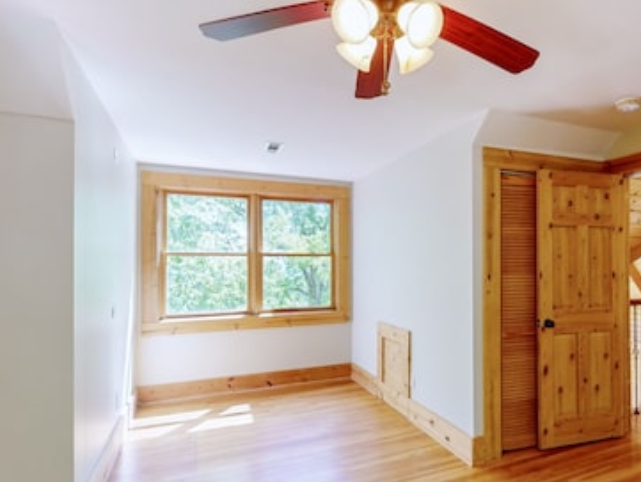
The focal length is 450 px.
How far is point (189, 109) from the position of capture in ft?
10.1

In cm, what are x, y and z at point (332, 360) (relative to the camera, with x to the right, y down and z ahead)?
(19, 137, 516)

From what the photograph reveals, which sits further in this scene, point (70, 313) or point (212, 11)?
point (70, 313)

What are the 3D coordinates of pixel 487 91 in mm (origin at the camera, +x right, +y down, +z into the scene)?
(952, -842, 2433)

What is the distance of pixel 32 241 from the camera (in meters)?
2.40

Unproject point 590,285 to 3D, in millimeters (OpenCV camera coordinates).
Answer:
(2017, 327, 3007)

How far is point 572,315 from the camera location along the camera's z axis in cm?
296

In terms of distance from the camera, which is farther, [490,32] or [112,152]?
[112,152]

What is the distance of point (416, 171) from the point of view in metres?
3.77

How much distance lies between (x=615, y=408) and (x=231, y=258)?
3.90 metres

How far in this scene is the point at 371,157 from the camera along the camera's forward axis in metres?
4.13

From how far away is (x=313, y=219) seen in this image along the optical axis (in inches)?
209

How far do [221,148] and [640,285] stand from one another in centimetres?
642

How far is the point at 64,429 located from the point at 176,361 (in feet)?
7.93

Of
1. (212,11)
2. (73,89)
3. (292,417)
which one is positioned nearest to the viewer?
(212,11)

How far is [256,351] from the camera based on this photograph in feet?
16.2

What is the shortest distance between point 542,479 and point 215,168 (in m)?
3.97

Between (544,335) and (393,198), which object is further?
(393,198)

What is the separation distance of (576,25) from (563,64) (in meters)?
0.38

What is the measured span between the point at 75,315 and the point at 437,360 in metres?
2.32

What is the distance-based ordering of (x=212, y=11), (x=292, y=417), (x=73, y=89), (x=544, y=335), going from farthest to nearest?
(x=292, y=417), (x=544, y=335), (x=73, y=89), (x=212, y=11)

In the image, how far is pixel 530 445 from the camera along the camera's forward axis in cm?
296

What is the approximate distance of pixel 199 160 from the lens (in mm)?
4559
